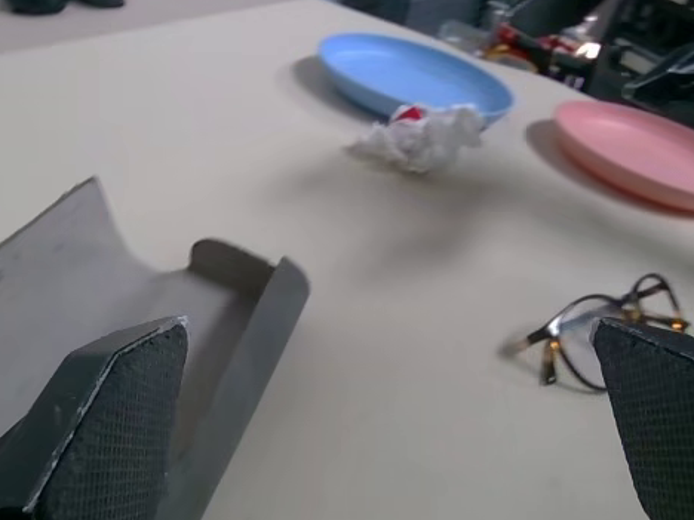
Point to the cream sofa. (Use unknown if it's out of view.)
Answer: unknown
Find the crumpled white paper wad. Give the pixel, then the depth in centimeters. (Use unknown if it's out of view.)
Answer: 423,135, 42.3 cm
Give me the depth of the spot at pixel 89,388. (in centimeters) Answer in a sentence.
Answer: The estimated depth of the spot at pixel 89,388 from the camera is 6.7 cm.
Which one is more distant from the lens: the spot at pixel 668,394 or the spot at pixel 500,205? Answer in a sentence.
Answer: From the camera's viewpoint, the farther of the spot at pixel 668,394 and the spot at pixel 500,205 is the spot at pixel 500,205.
